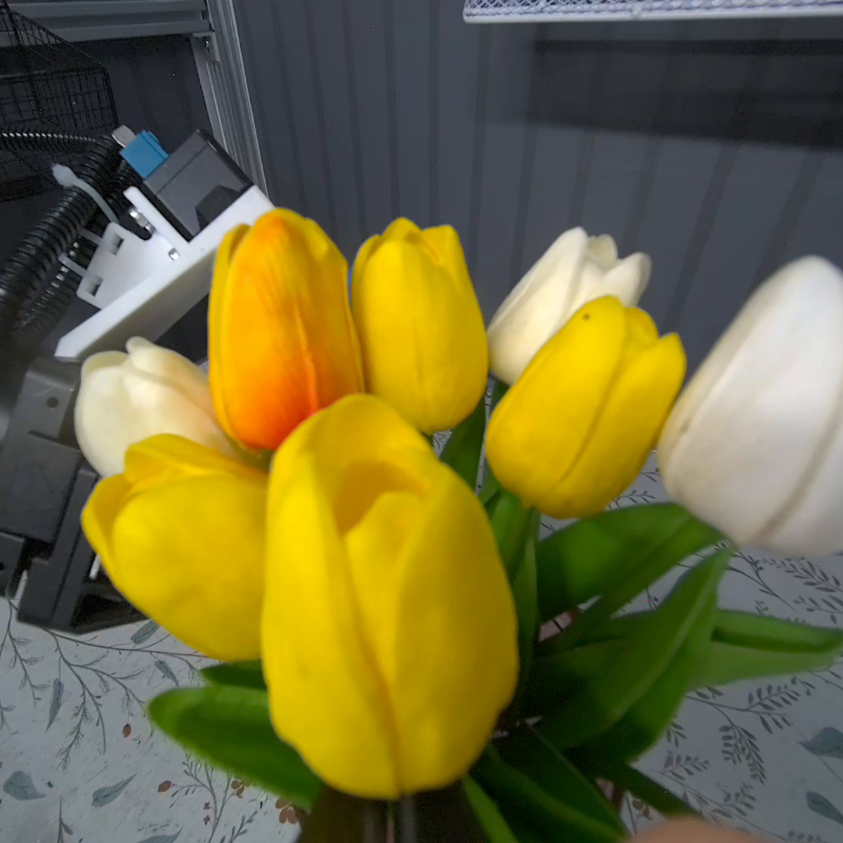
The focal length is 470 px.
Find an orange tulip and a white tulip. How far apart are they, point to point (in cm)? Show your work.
Orange tulip: pixel (284, 355), depth ≈ 9.0 cm
White tulip: pixel (790, 437), depth ≈ 7.1 cm
Difference in the image plane ≈ 8.2 cm
Depth difference = 9.0 − 7.1 = 1.9 cm
Straight-line distance = √(difference in the image plane² + depth difference²) = √(8.2² + 1.9²) = 8.4 cm
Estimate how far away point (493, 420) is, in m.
0.107
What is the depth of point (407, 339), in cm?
10.5
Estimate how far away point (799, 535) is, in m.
0.077
